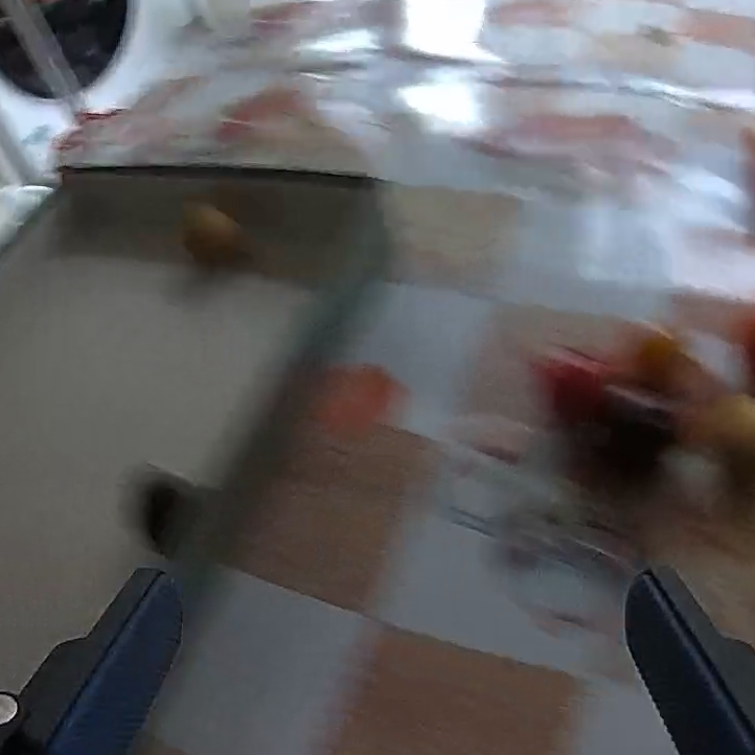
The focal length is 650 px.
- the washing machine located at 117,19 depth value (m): 1.29
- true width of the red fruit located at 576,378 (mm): 22
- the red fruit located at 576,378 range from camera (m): 0.19
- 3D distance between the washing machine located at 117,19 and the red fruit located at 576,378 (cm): 164
